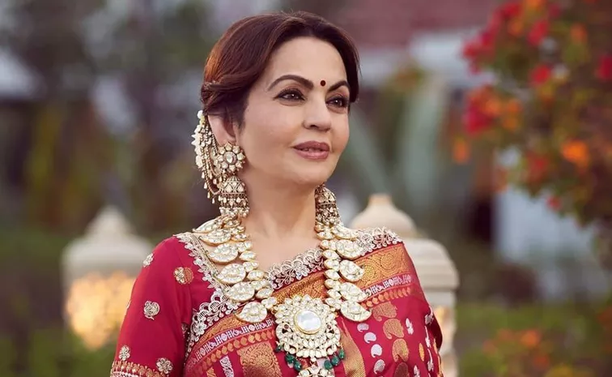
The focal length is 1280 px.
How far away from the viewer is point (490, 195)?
17.8m

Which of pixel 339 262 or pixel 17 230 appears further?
pixel 17 230

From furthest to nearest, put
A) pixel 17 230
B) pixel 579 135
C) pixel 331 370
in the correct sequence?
pixel 17 230, pixel 579 135, pixel 331 370

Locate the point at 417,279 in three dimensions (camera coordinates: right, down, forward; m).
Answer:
(0.32, 0.26, 3.72)

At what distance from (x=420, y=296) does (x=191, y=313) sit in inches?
26.5

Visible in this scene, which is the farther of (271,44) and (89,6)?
(89,6)

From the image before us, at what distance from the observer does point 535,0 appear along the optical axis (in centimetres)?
819

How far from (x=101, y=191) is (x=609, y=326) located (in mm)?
8293

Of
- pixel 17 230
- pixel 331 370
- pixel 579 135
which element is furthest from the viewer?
pixel 17 230

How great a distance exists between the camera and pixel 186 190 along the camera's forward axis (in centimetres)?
1698

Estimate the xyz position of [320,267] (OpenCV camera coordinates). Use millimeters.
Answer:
(40, 221, 3580)

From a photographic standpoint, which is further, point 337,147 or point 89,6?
point 89,6

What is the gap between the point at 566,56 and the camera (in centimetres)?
803

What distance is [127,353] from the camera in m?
3.40

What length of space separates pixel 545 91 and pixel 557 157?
431mm

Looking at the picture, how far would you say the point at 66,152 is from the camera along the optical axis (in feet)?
54.5

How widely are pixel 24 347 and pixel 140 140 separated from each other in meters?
8.00

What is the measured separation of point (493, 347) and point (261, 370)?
5957 mm

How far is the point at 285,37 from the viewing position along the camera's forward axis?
11.6 ft

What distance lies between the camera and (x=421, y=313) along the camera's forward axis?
11.9 ft

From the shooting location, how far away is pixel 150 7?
18031 mm

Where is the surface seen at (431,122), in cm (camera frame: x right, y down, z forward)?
(134, -71, 1372)

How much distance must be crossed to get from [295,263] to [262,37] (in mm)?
625
